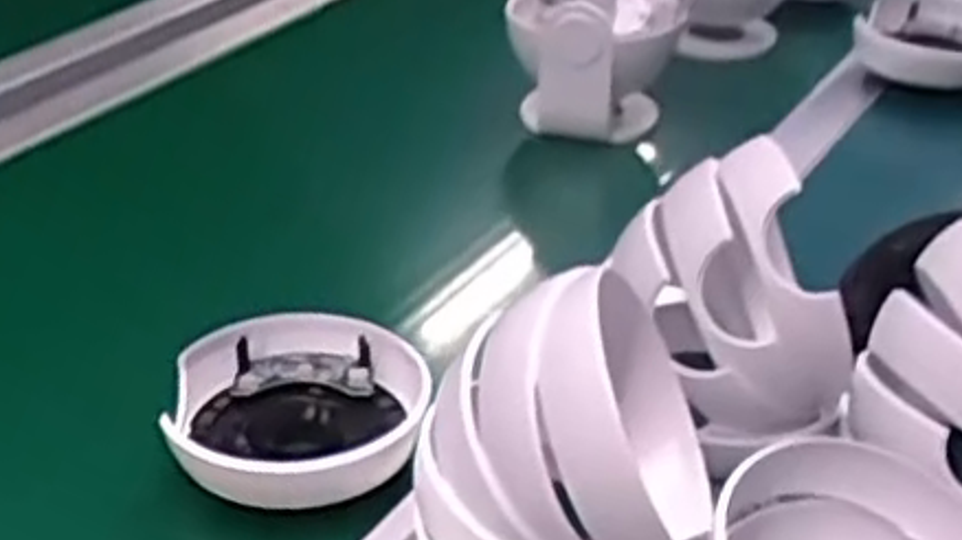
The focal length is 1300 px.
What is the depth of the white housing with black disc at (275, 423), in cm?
58.2
